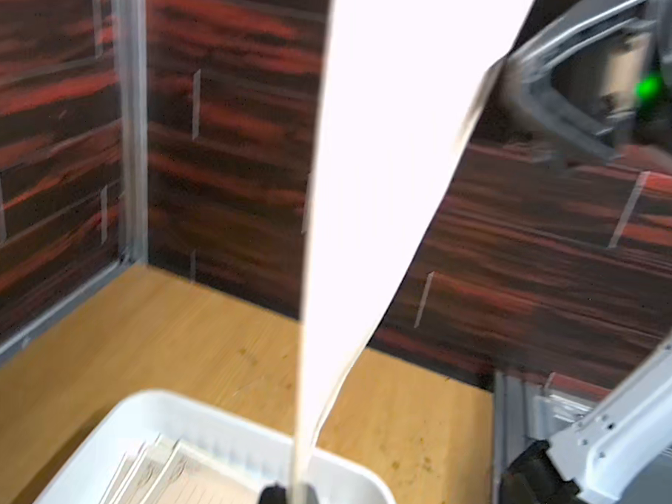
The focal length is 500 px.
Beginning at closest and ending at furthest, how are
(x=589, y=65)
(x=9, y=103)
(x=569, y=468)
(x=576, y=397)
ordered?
(x=589, y=65)
(x=569, y=468)
(x=9, y=103)
(x=576, y=397)

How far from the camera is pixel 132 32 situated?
770 millimetres

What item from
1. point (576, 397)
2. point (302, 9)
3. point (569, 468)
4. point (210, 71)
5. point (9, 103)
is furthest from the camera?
point (576, 397)

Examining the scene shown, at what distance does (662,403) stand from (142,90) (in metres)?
0.81

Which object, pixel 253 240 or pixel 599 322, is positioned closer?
pixel 599 322

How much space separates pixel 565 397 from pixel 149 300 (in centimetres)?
70.3

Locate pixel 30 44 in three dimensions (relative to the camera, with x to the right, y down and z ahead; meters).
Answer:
(-0.411, -0.261, 0.610)

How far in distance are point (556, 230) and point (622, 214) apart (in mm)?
79

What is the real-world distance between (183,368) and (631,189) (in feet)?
2.19

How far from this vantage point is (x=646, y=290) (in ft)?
2.48

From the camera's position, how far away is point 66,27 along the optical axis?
661mm

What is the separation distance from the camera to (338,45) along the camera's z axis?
2.17 inches

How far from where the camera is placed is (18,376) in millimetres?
673

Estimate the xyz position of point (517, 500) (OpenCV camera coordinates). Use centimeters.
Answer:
(18.6, 24.4, 56.6)

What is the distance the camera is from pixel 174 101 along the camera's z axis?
2.669ft

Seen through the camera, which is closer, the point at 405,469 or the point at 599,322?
the point at 405,469

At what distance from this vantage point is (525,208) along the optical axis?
2.452 feet

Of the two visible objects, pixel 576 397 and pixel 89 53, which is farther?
pixel 576 397

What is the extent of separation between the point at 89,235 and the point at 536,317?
75.1 cm

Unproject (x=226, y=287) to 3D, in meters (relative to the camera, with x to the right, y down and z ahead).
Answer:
(-0.215, 0.063, 0.944)

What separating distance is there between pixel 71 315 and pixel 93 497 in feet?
1.10

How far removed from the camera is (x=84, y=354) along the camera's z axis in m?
0.73

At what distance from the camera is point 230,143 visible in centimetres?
81.8
